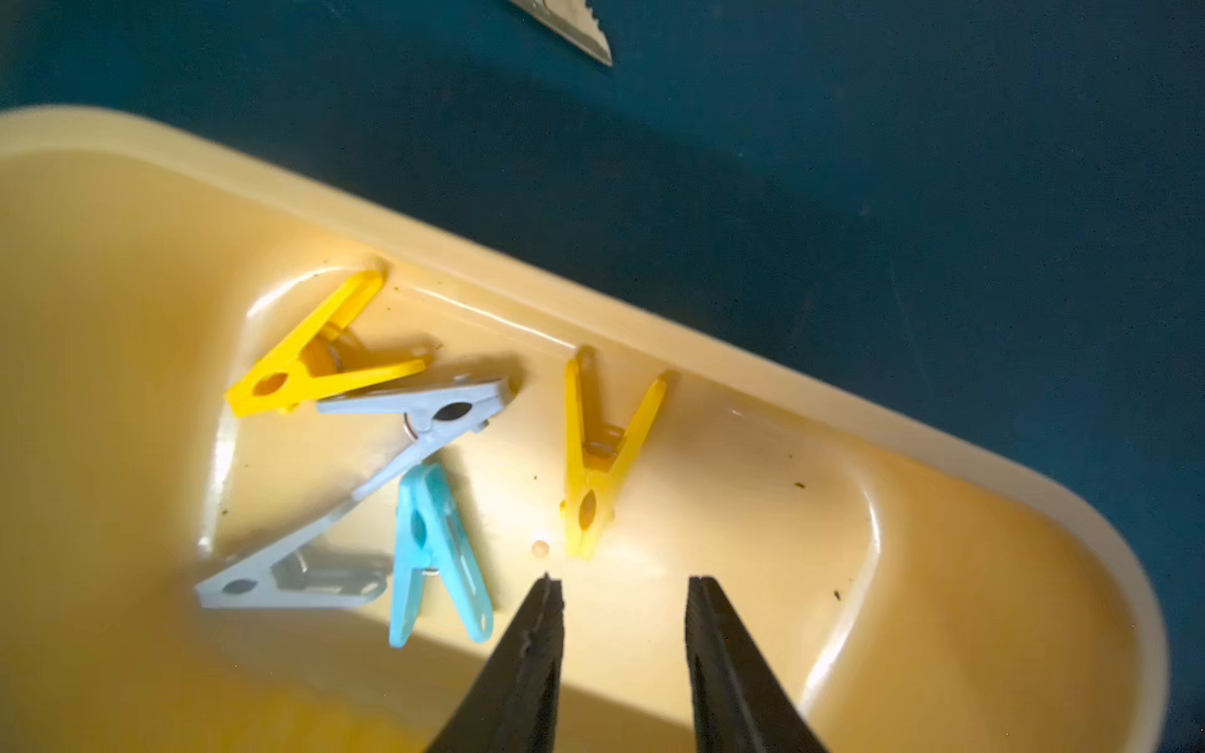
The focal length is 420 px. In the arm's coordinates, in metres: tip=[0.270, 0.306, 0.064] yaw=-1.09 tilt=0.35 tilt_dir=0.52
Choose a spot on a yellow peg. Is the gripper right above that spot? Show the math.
Yellow peg: pixel (594, 482)
Spot straight below the gripper: (620, 520)
Offset right in the image ≈ -0.009 m
Offset up in the image ≈ 0.016 m
Image right, in the arm's axes = (cos(yaw), sin(yaw)) = (cos(-1.09), sin(-1.09)) = (0.462, -0.887)
Image up, in the arm's axes = (-sin(yaw), cos(yaw)) = (0.887, 0.462)
Move = offset right × image right + offset up × image up = -0.009 × (0.462, -0.887) + 0.016 × (0.887, 0.462) = (0.010, 0.015) m
New position = tip + move = (0.270, 0.306) + (0.010, 0.015) = (0.280, 0.321) m
Distance to move = √(0.010² + 0.015²) = 0.018 m
Lined up (within 0.02 m)? 0.018 < 0.02, so yes
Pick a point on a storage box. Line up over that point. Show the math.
Storage box: pixel (945, 619)
Spot straight below the gripper: (620, 520)
Offset right in the image ≈ 0.095 m
Offset up in the image ≈ -0.018 m
Image right, in the arm's axes = (cos(yaw), sin(yaw)) = (cos(-1.09), sin(-1.09)) = (0.462, -0.887)
Image up, in the arm's axes = (-sin(yaw), cos(yaw)) = (0.887, 0.462)
Move = offset right × image right + offset up × image up = 0.095 × (0.462, -0.887) + (-0.018) × (0.887, 0.462) = (0.028, -0.093) m
New position = tip + move = (0.270, 0.306) + (0.028, -0.093) = (0.298, 0.213) m
Distance to move = √(0.028² + (-0.093)²) = 0.097 m
Lined up before the move (within 0.02 m)? 0.097 ≥ 0.02, so no
